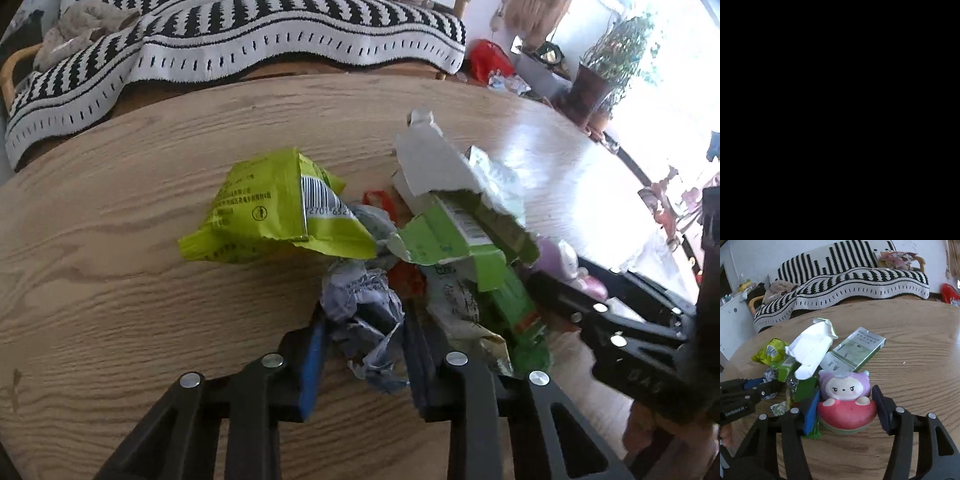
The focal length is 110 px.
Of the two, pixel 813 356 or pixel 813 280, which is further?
pixel 813 280

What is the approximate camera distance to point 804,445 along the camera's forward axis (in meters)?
0.10

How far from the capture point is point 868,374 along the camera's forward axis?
0.12 meters

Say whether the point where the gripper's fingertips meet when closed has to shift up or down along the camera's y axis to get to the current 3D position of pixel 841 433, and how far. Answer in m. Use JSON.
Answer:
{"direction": "down", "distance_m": 0.026}

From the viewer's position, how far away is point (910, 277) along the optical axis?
0.55 metres

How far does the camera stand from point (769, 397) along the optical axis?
150 mm

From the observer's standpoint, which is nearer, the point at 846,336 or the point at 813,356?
the point at 813,356

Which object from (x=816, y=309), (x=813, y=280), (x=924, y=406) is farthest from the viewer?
(x=813, y=280)

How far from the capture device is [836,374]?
115 millimetres

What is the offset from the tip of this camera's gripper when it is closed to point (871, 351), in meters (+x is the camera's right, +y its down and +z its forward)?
(0.036, -0.049, 0.029)

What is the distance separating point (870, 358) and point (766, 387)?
16.0 centimetres

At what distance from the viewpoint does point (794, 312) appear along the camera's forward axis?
2.532 ft

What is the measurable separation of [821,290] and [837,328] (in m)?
0.63

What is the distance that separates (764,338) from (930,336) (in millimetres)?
505

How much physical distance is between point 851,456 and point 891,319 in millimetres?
257

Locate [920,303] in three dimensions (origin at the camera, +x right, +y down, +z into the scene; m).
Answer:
(0.244, -0.179, 0.253)

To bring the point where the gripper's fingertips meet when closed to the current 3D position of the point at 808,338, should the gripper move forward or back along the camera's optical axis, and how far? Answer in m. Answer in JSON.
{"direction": "forward", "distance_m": 0.026}

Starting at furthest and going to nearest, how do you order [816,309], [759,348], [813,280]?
1. [813,280]
2. [816,309]
3. [759,348]

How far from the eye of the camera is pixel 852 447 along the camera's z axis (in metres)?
0.09

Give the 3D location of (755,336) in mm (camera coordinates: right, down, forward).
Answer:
(-416, -114, 431)

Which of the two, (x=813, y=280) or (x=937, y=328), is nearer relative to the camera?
(x=937, y=328)

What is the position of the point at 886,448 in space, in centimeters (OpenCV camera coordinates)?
(4.6, 9.1, 8.1)

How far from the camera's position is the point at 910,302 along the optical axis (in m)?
0.27

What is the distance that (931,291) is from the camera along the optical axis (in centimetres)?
110.8

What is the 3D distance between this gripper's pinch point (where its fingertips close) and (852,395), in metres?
0.03

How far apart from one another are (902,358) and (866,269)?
1.23 m

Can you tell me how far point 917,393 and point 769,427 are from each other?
15.3cm
